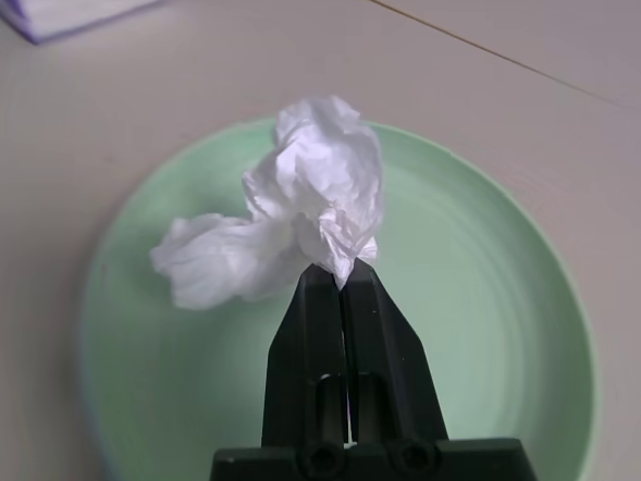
- What depth does the camera see the crumpled white tissue near <290, 219> at? Answer in a sentence.
- The distance from the camera to the crumpled white tissue near <290, 219> comes out to 12.3 cm.
- For this image, determine the depth of the surface at <557, 229>. Answer in a sentence.
- Measured from the camera, the surface at <557, 229> is 24.2 cm away.
- How far is the surface at <619, 10> from me, looking through this camera? Answer in a sentence.
- The camera is separated from the surface at <619, 10> by 45.8 cm.
- The surface at <261, 380> or the surface at <345, 377>, which one's closer? Answer in a sentence.
- The nearer to the camera, of the surface at <345, 377> and the surface at <261, 380>, is the surface at <345, 377>.
